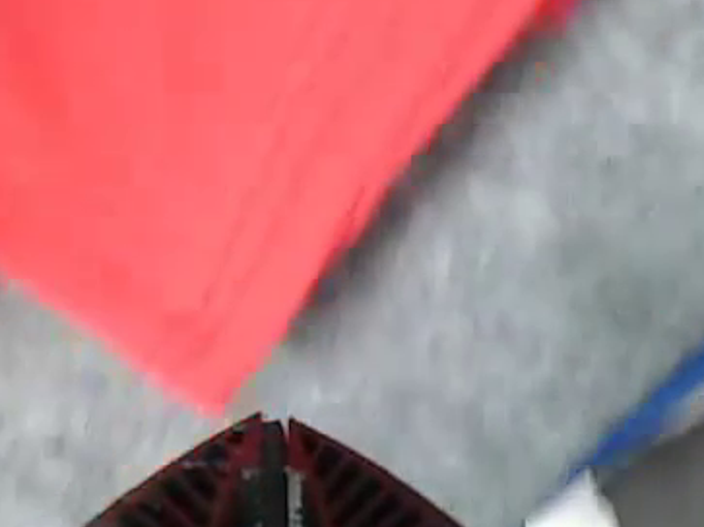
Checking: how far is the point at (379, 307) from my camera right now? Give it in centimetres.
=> approx. 19.9 centimetres
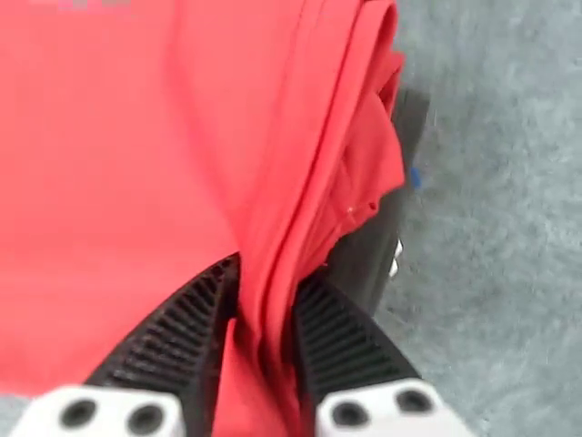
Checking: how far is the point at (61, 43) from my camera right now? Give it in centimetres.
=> approx. 20.6 centimetres
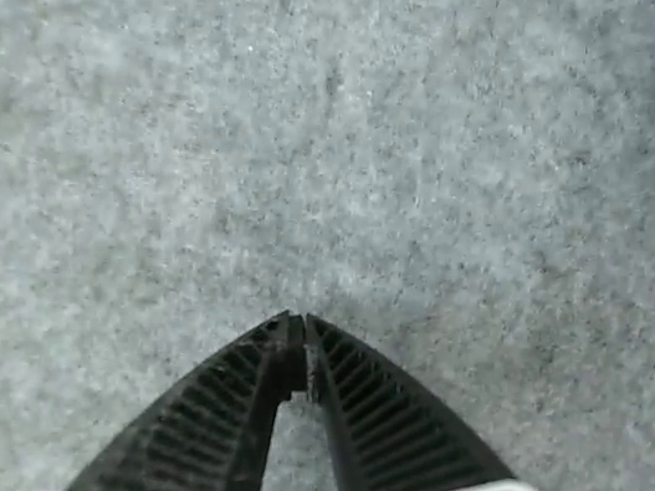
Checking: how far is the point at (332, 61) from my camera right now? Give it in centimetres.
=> approx. 13.8 centimetres
